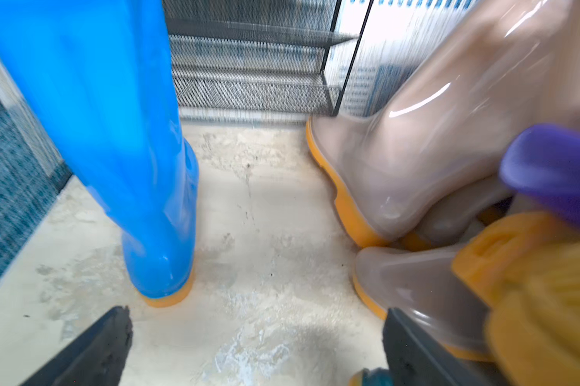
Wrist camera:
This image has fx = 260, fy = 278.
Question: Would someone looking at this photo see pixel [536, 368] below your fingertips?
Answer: Yes.

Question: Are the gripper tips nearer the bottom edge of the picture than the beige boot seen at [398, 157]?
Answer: Yes.

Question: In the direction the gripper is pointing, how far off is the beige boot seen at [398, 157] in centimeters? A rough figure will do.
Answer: 18 cm.

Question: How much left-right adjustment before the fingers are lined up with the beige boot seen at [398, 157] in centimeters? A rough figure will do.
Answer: Right by 14 cm.

